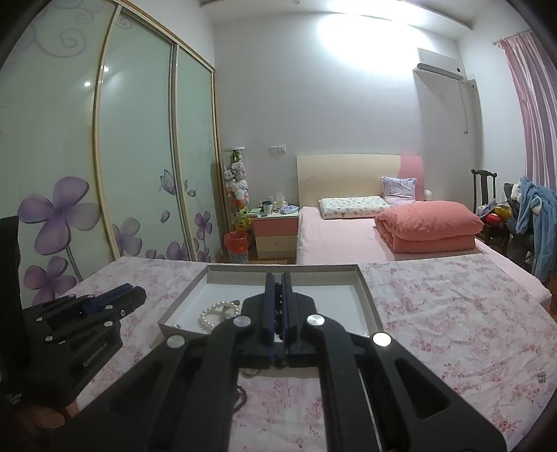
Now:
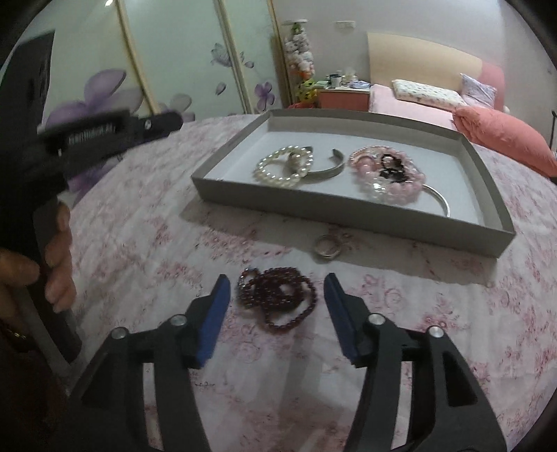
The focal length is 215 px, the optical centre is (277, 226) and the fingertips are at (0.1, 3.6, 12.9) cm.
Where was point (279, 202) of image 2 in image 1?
[217, 344]
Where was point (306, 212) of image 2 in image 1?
[236, 349]
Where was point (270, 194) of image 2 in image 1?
[211, 339]
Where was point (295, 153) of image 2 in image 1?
[226, 306]
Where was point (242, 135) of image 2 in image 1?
[188, 289]
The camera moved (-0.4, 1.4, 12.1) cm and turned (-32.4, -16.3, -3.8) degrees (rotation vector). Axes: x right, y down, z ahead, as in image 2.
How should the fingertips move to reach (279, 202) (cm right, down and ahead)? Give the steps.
In image 1: (217, 344)
Lens distortion: too large to triangulate
Depth ≈ 18.3 cm
Right of the camera = (x − centre x) × depth ÷ focal length = (279 − 277) × 18.3 ÷ 215 = 0.2 cm
Down from the camera = (y − centre y) × depth ÷ focal length = (202 − 226) × 18.3 ÷ 215 = -2.0 cm
From the fingertips = (right, down, depth) − fingertips = (0.2, -2.0, 18.3) − (0.1, 3.6, 12.9) = (0.1, -5.6, 5.4) cm
Between the fingers? no
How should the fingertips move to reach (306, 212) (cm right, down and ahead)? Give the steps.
In image 1: (236, 349)
Lens distortion: too large to triangulate
Depth ≈ 18.0 cm
Right of the camera = (x − centre x) × depth ÷ focal length = (306 − 277) × 18.0 ÷ 215 = 2.4 cm
Down from the camera = (y − centre y) × depth ÷ focal length = (212 − 226) × 18.0 ÷ 215 = -1.2 cm
From the fingertips = (right, down, depth) − fingertips = (2.4, -1.2, 18.0) − (0.1, 3.6, 12.9) = (2.3, -4.8, 5.1) cm
Between the fingers? no
